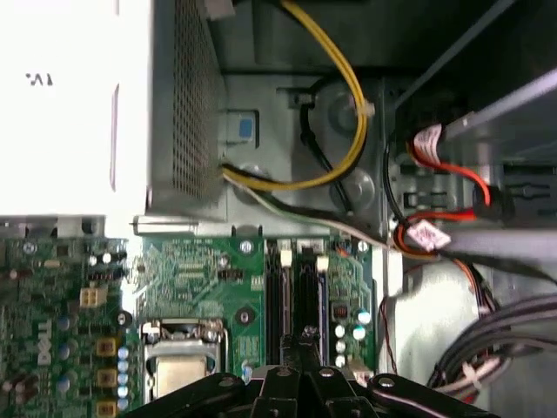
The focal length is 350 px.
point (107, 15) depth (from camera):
2.9 in
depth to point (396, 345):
9.1 in
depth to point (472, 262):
6.2 in
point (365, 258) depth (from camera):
8.6 in
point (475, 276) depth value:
7.4 in
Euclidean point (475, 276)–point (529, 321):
1.5 in
